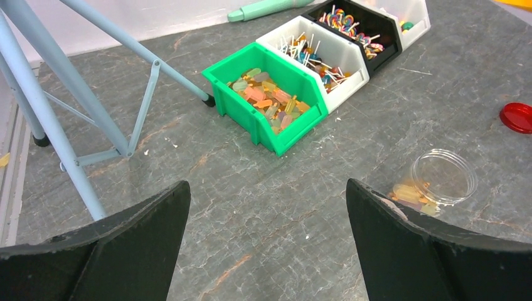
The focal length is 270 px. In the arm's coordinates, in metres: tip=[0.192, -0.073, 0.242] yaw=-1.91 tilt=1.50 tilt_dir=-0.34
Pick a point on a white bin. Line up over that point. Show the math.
White bin: at (339, 52)
Going straight down, the gripper lands at: (271, 273)
Gap right in the image ≈ 0.131 m
Gap up in the image ≈ 0.369 m
Image right, in the arm's axes = (cos(yaw), sin(yaw)) = (cos(-1.91), sin(-1.91)) = (-0.333, -0.943)
Image up, in the arm's axes = (-sin(yaw), cos(yaw)) = (0.943, -0.333)
Move = gap right × image right + gap up × image up = 0.131 × (-0.333, -0.943) + 0.369 × (0.943, -0.333) = (0.304, -0.246) m
New position = tip + move = (0.192, -0.073) + (0.304, -0.246) = (0.496, -0.319) m
Distance to move = √(0.304² + (-0.246)²) = 0.391 m
Lined up already (within 0.02 m)? 0.391 ≥ 0.02, so no
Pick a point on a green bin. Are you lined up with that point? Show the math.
Green bin: at (253, 56)
Going straight down, the gripper lands at: (271, 273)
Gap right in the image ≈ -0.027 m
Gap up in the image ≈ 0.350 m
Image right, in the arm's axes = (cos(yaw), sin(yaw)) = (cos(-1.91), sin(-1.91)) = (-0.333, -0.943)
Image up, in the arm's axes = (-sin(yaw), cos(yaw)) = (0.943, -0.333)
Move = gap right × image right + gap up × image up = -0.027 × (-0.333, -0.943) + 0.350 × (0.943, -0.333) = (0.339, -0.091) m
New position = tip + move = (0.192, -0.073) + (0.339, -0.091) = (0.531, -0.164) m
Distance to move = √(0.339² + (-0.091)²) = 0.351 m
Lined up (within 0.02 m)? 0.351 ≥ 0.02, so no
